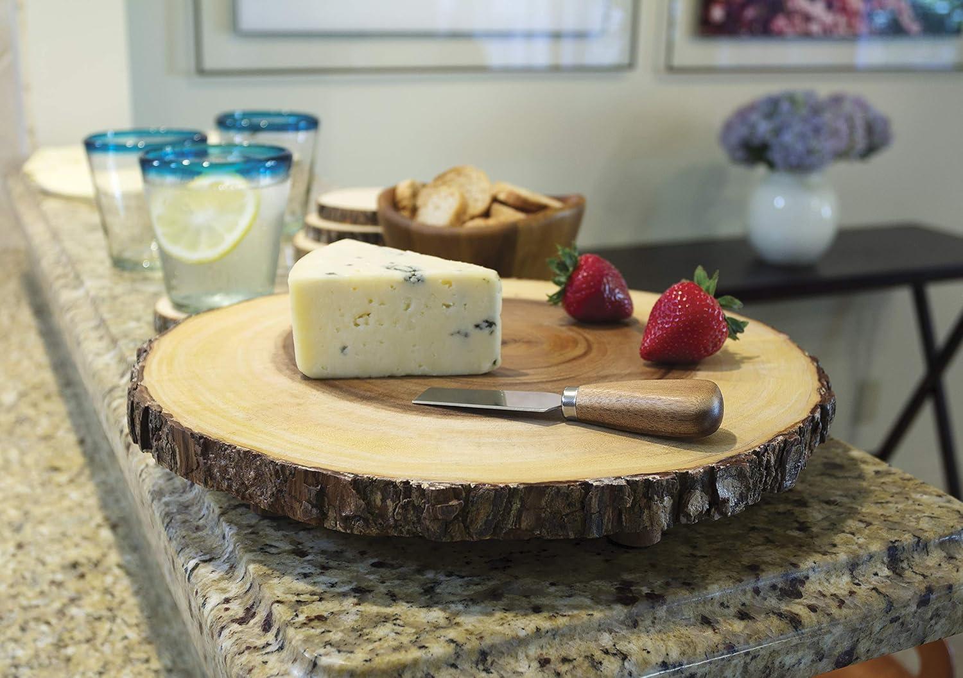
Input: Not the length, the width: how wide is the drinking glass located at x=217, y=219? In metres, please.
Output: Approx. 0.091 m
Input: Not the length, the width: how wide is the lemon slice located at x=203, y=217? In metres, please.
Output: Approx. 0.057 m
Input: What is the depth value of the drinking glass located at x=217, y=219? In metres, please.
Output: Approx. 0.996 m
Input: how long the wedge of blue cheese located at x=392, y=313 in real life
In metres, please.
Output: Approx. 0.117 m
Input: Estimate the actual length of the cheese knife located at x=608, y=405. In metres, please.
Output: Approx. 0.156 m
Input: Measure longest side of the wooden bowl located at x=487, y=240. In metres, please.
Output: Approx. 0.141 m
